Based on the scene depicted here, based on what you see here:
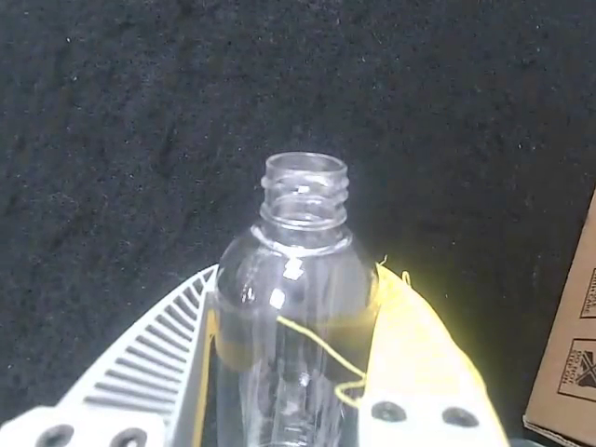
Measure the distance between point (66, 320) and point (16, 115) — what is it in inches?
3.59

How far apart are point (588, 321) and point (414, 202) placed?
0.254 feet

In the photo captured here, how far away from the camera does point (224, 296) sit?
0.108 metres

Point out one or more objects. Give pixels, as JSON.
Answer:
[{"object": "uncapped bottle", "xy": [304, 195]}]

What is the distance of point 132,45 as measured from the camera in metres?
0.195

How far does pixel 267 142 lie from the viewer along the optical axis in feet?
0.616

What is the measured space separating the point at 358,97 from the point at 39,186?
0.470 ft

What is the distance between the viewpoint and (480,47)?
8.25 inches

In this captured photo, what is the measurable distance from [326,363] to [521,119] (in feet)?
0.538

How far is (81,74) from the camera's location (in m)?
0.189

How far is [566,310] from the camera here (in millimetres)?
173

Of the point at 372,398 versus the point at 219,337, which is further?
the point at 219,337

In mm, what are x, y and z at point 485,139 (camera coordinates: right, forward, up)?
(92, 197, 36)

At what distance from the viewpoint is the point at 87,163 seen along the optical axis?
0.588 feet

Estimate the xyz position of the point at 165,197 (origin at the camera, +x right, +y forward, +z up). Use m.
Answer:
(-0.051, 0.178, 0.008)

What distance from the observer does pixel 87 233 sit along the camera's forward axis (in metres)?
0.172

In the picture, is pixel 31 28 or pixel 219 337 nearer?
pixel 219 337

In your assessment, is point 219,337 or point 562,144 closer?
point 219,337
